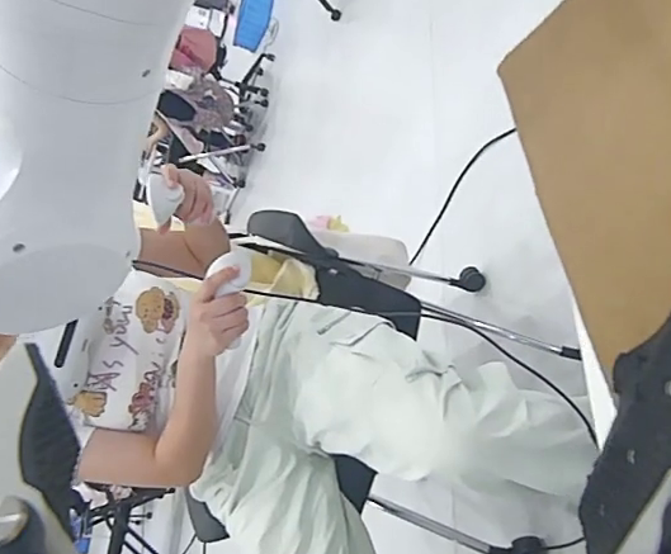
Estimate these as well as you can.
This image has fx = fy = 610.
From the viewpoint, point (293,235) is farther than point (596,195) by approximately 85.0cm.
From where the picture was taken, point (313,322) is about 90.2cm away.
The camera's distance to point (330,76) is greater than its distance to point (490,237) by 134.3cm.
Point (373,355) lies at roughly 82.1cm from the camera.
From where the picture was taken, point (547,246) is about 129.6cm away.
The segment joining point (490,237) and point (596,195) has a length of 139.9cm.
A string stretched from point (373,355) to point (293,235) would measure 26.8cm.
